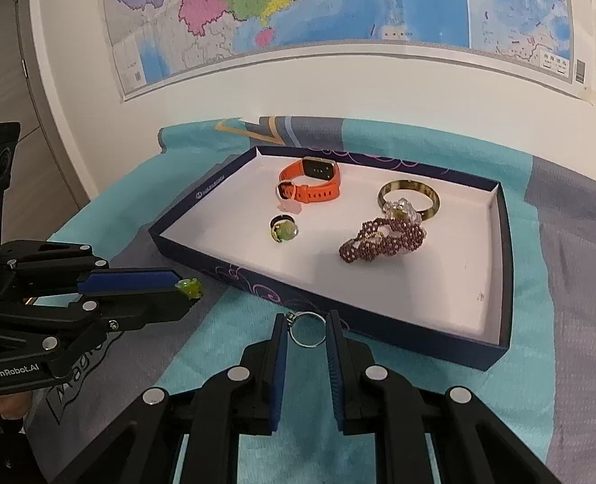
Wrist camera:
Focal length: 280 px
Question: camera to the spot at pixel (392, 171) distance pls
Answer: 27.6 centimetres

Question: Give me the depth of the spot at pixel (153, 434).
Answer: 5.0 centimetres

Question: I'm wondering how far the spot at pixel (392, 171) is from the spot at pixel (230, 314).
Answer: 21.3 centimetres

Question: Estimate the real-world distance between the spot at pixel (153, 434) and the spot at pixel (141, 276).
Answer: 9.7 centimetres

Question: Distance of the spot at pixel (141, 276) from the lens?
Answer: 12.9 centimetres

